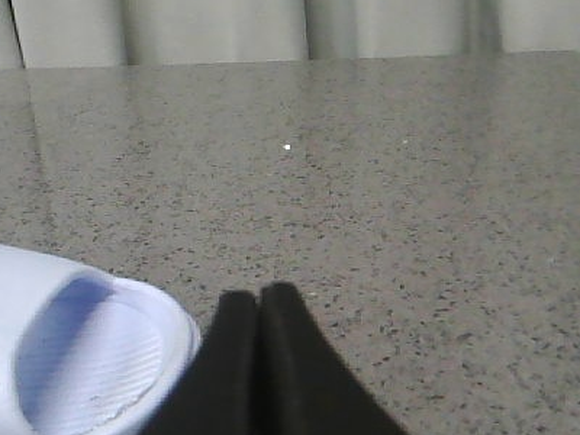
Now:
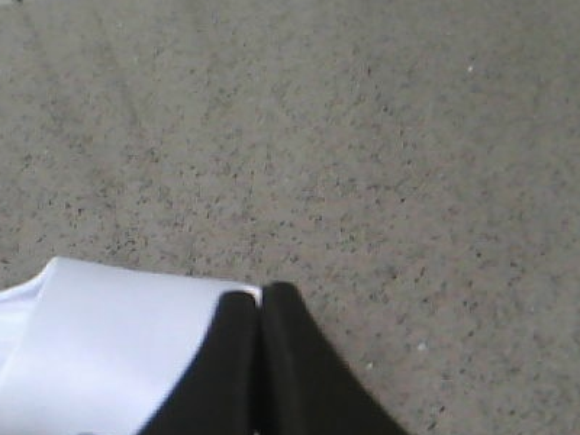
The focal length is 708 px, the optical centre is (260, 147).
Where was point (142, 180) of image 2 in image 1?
[28, 206]
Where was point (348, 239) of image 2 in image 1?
[254, 266]
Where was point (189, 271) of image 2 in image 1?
hidden
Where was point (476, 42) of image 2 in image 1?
[413, 123]
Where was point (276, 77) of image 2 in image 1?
[201, 136]
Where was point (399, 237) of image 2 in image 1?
[312, 267]
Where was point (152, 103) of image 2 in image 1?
[62, 148]
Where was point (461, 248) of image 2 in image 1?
[383, 281]
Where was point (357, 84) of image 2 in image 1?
[286, 146]
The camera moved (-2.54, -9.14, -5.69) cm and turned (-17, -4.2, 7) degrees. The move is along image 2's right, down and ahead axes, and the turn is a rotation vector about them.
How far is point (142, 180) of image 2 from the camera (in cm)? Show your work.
In image 1: (28, 206)
Lens distortion: small
Corrected for the turn = (28, 206) rotated by (17, 4.2, -7) degrees = (78, 20)
Disparity in y = 20 - 180 = -160 px
Pixels from centre = 20 - 147 = -127 px
Depth = (focal length · move down - pixels from centre · move ahead) / disparity = (708 · (-9.14) - (-127) · (-5.69)) / (-160) = (-6471.12 - 722.63) / (-160) = -7193.75 / (-160) = 45.0 cm
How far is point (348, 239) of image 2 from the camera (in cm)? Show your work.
In image 1: (254, 266)
Lens distortion: small
Corrected for the turn = (254, 266) rotated by (17, 4.2, -7) degrees = (308, 51)
Disparity in y = 51 - 239 = -188 px
Pixels from centre = 51 - 147 = -96 px
Depth = (focal length · move down - pixels from centre · move ahead) / disparity = (708 · (-9.14) - (-96) · (-5.69)) / (-188) = (-6471.12 - 546.24) / (-188) = -7017.36 / (-188) = 37.3 cm
